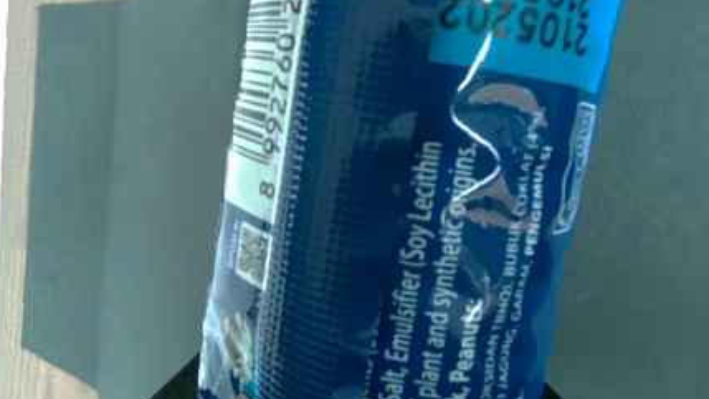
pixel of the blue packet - <435, 177>
